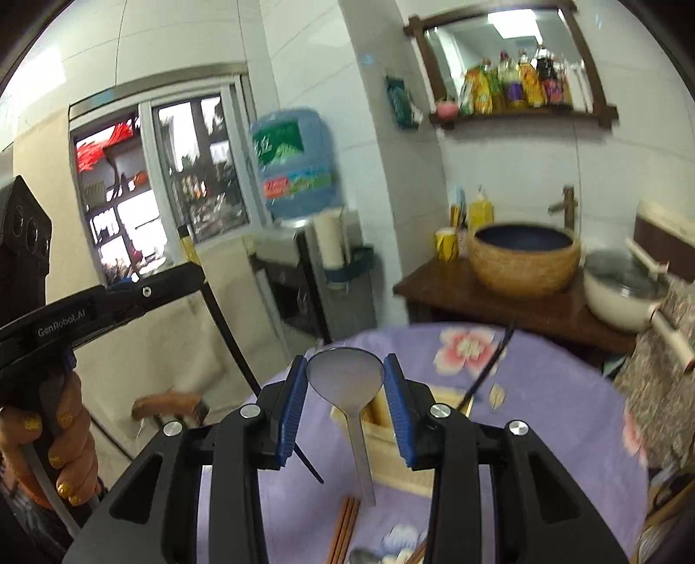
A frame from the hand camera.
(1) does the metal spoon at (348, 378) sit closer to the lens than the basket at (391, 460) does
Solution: yes
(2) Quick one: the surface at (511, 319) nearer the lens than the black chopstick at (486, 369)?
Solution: no
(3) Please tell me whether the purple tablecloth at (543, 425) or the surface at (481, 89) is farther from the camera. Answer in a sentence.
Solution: Measured from the camera, the farther of the purple tablecloth at (543, 425) and the surface at (481, 89) is the surface at (481, 89).
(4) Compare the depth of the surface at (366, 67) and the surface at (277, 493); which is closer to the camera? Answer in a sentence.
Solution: The surface at (366, 67) and the surface at (277, 493) differ in depth, and the closer of them is the surface at (277, 493).
